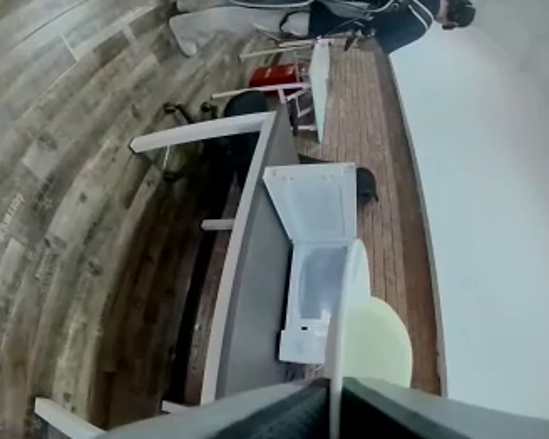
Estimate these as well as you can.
**distance camera the spot at pixel (226, 272)
Give it in mm.**
588

**Please tell me whether the spot at pixel (131, 404) or the spot at pixel (277, 57) is farther from the camera.**
spot at pixel (277, 57)

**Check whether the distance from the camera to the spot at pixel (442, 419) is below 100 mm.**
yep

**what depth is the spot at pixel (374, 223) at
Give it in mm.**
1461

**How far away from the viewer does the spot at pixel (454, 302) sit (mm)?**
951

**So how far away from us is the spot at pixel (164, 277) in this picture (mm)?**
1337

